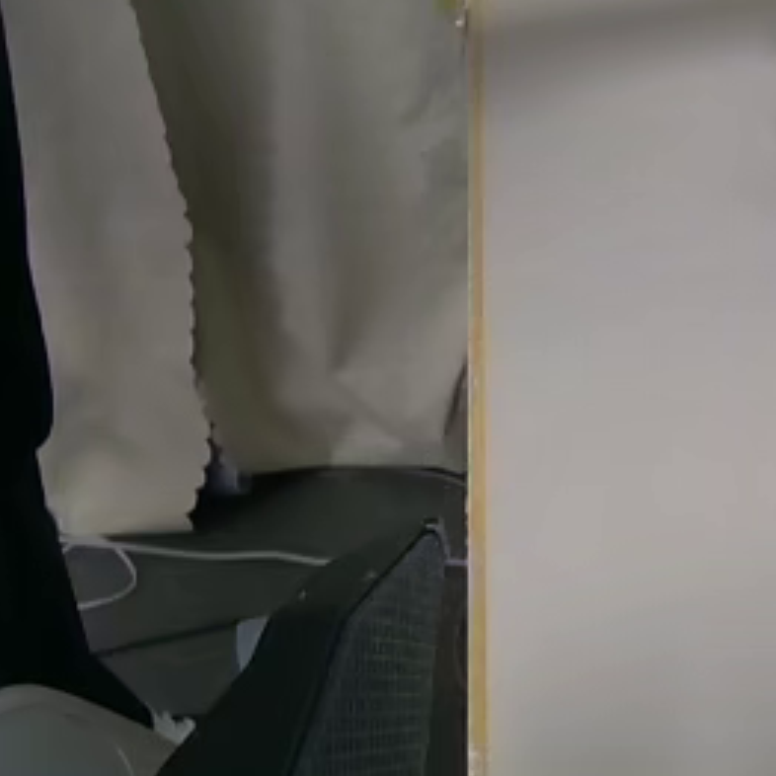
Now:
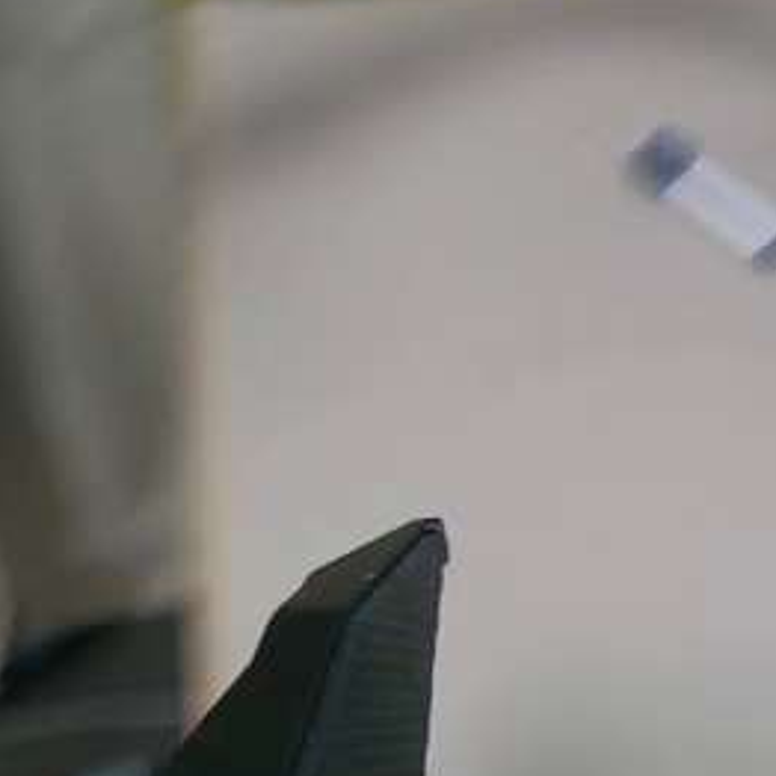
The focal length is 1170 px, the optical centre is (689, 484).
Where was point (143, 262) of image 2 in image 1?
[379, 135]
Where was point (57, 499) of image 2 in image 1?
[269, 350]
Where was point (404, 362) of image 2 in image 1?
[667, 310]
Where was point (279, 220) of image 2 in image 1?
[552, 140]
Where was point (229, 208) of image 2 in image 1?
[504, 120]
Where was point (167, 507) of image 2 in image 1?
[366, 374]
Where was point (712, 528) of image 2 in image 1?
out of view
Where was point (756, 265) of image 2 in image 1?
out of view
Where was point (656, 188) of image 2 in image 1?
out of view
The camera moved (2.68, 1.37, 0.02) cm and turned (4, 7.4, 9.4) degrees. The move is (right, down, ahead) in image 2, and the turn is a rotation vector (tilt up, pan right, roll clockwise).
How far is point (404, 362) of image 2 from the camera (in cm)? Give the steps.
In image 1: (667, 310)
Lens distortion: small
With the camera's turn undone = (667, 310) rotated by (-4, -7.4, -9.4) degrees = (494, 409)
Parallax in x = 494 − 404 = 90 px
Pixels from centre = 494 − 689 = -195 px
Depth = (focal length × move right − pixels from centre × move ahead) ÷ parallax = (1170 × 2.68 − (-195) × 0.02) ÷ 90 = (3135.6 − (-3.9)) ÷ 90 = 3139.5 ÷ 90 = 34.9 cm
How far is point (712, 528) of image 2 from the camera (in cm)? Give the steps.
In image 1: out of view, so can't triangulate
Estimated depth ≈ 28.4 cm
